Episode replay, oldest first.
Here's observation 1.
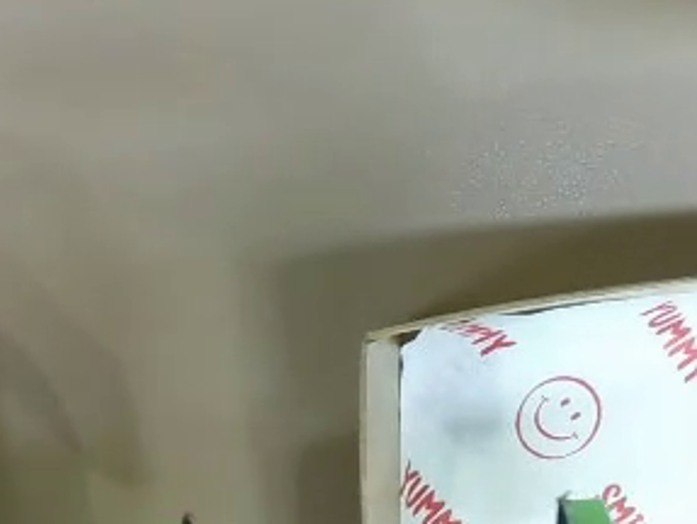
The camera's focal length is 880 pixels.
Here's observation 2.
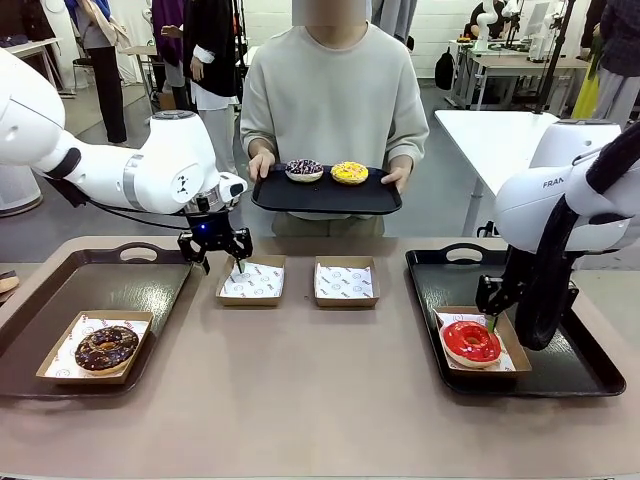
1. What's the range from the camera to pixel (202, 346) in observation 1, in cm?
approximately 16.4 cm
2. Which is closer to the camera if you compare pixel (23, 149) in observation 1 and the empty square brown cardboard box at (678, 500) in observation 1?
pixel (23, 149) in observation 1
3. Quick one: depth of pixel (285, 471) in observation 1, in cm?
approximately 17.0 cm
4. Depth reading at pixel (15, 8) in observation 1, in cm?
approximately 14.8 cm
